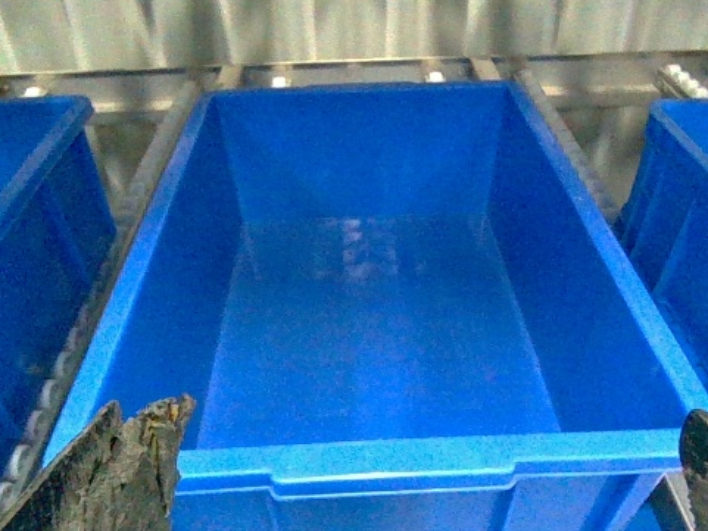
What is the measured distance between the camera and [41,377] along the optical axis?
53.9cm

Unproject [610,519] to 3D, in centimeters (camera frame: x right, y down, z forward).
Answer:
(16.2, 16.1, 35.5)

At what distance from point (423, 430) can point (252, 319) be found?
22.7cm

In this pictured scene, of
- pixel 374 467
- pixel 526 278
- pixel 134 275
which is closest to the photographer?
pixel 374 467

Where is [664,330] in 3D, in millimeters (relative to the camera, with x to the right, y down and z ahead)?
(195, 41, 357)

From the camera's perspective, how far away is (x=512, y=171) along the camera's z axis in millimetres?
654

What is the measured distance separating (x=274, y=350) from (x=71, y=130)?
303mm

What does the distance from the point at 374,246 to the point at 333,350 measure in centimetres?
18.1

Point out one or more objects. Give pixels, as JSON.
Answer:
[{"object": "empty box", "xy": [364, 464]}]

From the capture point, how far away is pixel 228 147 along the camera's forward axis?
28.25 inches

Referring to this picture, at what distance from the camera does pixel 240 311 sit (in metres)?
0.647

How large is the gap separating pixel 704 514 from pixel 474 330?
52.3 cm

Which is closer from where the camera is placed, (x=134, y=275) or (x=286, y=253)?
(x=134, y=275)

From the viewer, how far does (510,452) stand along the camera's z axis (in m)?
0.294

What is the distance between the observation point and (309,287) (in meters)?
0.671

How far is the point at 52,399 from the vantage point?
1.670 ft

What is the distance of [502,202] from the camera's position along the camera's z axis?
690 millimetres

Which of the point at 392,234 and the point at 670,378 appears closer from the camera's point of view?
the point at 670,378
